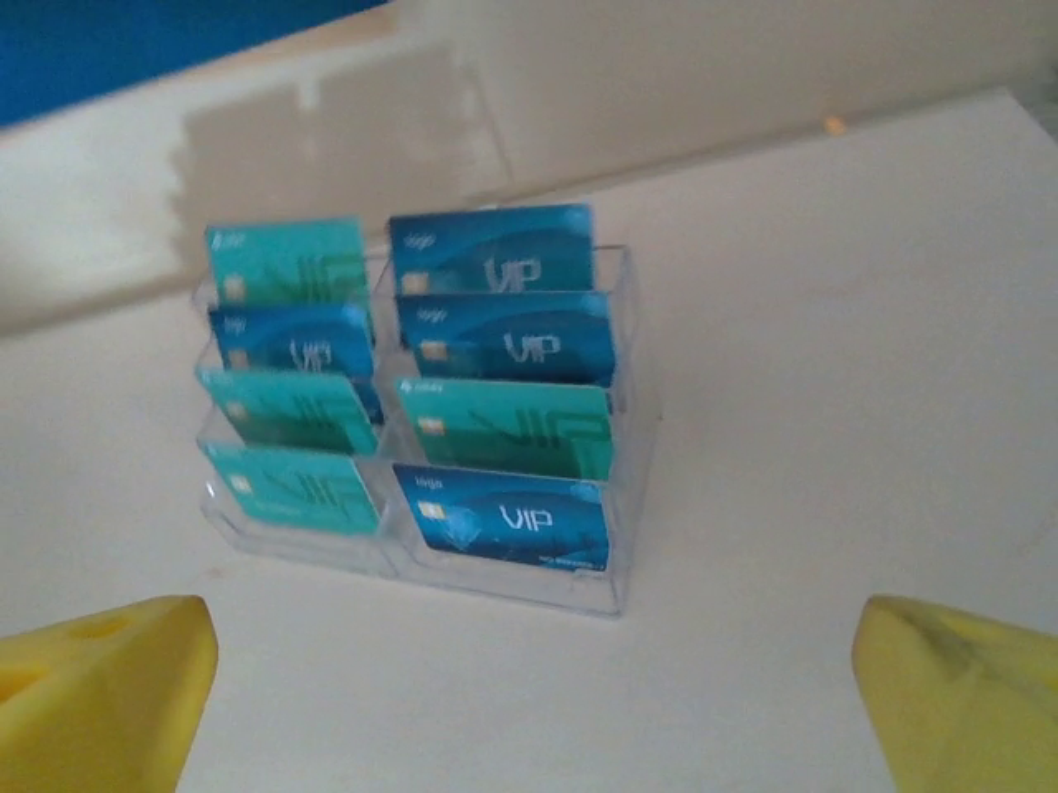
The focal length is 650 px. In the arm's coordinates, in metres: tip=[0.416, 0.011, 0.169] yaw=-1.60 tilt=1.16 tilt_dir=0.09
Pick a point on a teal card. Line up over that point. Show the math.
Teal card: pixel (523, 428)
Spot straight below the gripper: (655, 789)
Error right in the picture ≈ -0.031 m
Error up in the picture ≈ 0.111 m
Picture right, in the arm's axes = (cos(yaw), sin(yaw)) = (cos(-1.60), sin(-1.60)) = (-0.029, -1.000)
Picture up, in the arm's axes = (-sin(yaw), cos(yaw)) = (1.000, -0.029)
Move = error right × picture right + error up × picture up = -0.031 × (-0.029, -1.000) + 0.111 × (1.000, -0.029) = (0.112, 0.028) m
Goal = tip + move = (0.416, 0.011) + (0.112, 0.028) = (0.528, 0.039) m
Length of the move = √(0.112² + 0.028²) = 0.115 m
Already lined up (within 0.02 m)? 0.115 ≥ 0.02, so no
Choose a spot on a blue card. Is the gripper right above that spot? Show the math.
Blue card: pixel (541, 521)
Spot straight below the gripper: (655, 789)
Error right in the picture ≈ -0.030 m
Error up in the picture ≈ 0.084 m
Picture right, in the arm's axes = (cos(yaw), sin(yaw)) = (cos(-1.60), sin(-1.60)) = (-0.029, -1.000)
Picture up, in the arm's axes = (-sin(yaw), cos(yaw)) = (1.000, -0.029)
Move = error right × picture right + error up × picture up = -0.030 × (-0.029, -1.000) + 0.084 × (1.000, -0.029) = (0.085, 0.028) m
Goal = tip + move = (0.416, 0.011) + (0.085, 0.028) = (0.501, 0.039) m
Length of the move = √(0.085² + 0.028²) = 0.089 m
Lined up (within 0.02 m)? 0.089 ≥ 0.02, so no
